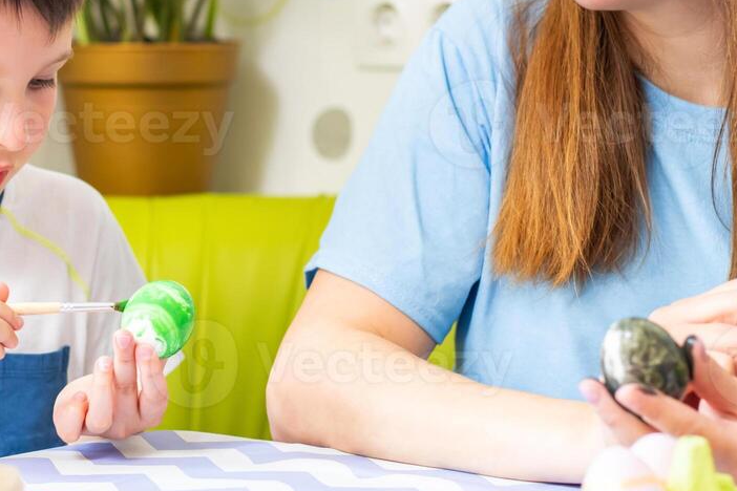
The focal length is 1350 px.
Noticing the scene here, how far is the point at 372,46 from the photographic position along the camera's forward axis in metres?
2.09

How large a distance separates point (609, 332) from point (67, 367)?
69 cm

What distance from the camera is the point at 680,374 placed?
2.92 feet

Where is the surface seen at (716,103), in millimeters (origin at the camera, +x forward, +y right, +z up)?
(1321, 333, 137)

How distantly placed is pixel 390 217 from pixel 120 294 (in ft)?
1.12

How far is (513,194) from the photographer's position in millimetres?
1284

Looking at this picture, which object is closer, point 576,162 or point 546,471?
point 546,471

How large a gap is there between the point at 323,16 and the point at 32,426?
3.26 feet

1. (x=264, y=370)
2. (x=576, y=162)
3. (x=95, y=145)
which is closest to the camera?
(x=576, y=162)

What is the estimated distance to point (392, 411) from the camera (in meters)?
1.10

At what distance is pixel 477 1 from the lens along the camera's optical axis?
1420mm

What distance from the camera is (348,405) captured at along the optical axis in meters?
1.13

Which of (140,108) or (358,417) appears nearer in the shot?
(358,417)

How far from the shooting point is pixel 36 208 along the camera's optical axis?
4.61 ft

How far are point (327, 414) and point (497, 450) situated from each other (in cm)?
17

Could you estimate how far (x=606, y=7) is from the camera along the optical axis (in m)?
1.26

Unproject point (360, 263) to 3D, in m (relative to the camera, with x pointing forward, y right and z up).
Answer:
(1.30, -0.01, -0.02)

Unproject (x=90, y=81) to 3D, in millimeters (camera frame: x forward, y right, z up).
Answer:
(2003, -418, 247)

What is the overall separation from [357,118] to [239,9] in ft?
0.90

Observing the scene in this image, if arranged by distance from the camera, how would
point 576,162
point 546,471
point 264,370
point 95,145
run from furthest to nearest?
point 95,145
point 264,370
point 576,162
point 546,471

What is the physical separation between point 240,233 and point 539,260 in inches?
22.6

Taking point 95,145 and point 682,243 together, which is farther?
point 95,145

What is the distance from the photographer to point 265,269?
1.72m
